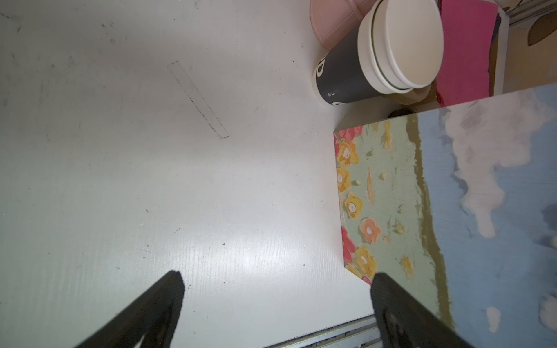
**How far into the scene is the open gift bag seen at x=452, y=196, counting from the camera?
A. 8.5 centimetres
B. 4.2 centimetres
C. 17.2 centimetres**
C

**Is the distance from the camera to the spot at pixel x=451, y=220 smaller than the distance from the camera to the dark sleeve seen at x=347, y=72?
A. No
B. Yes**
B

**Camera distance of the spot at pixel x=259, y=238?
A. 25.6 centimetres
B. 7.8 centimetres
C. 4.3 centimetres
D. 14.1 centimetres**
A

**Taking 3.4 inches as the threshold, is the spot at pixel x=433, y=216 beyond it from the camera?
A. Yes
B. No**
A

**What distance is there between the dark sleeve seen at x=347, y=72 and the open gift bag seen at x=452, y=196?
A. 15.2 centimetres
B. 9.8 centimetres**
A

